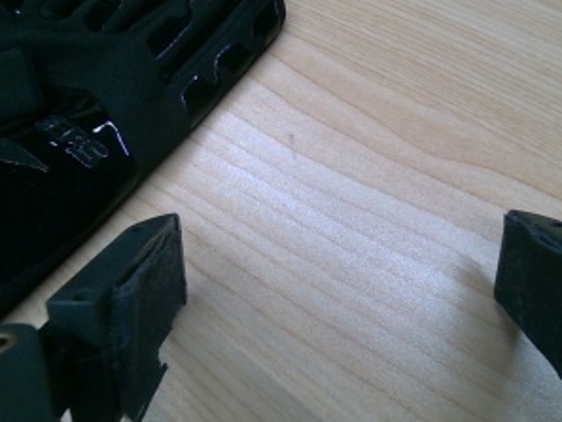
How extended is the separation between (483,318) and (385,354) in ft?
0.086

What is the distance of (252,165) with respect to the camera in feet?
0.400

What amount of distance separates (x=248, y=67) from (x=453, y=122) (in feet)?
0.229

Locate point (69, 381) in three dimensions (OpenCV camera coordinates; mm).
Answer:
(-30, 25, 61)

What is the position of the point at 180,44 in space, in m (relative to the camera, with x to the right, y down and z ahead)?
(-0.031, -0.053, 0.131)

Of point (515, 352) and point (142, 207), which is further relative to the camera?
point (142, 207)

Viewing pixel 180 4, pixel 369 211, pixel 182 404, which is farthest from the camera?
pixel 180 4

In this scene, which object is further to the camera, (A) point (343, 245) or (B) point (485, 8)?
(B) point (485, 8)

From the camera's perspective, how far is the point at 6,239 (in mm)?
102

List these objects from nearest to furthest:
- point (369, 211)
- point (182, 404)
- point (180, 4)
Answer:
point (182, 404) → point (369, 211) → point (180, 4)

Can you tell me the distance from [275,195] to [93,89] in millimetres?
61

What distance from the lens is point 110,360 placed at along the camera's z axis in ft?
0.205

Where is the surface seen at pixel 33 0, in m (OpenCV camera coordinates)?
(-0.082, -0.070, 0.140)

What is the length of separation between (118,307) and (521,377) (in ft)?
0.285

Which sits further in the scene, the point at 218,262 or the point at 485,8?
the point at 485,8

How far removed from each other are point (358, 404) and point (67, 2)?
5.94 inches

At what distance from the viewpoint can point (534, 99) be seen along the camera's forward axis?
0.129m

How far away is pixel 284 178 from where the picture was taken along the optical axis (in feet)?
0.391

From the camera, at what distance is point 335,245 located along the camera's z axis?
0.109 m

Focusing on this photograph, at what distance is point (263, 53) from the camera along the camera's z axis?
14.4cm

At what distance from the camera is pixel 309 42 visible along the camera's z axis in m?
0.146

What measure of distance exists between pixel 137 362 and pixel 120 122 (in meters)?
0.073

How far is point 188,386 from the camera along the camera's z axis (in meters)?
0.094
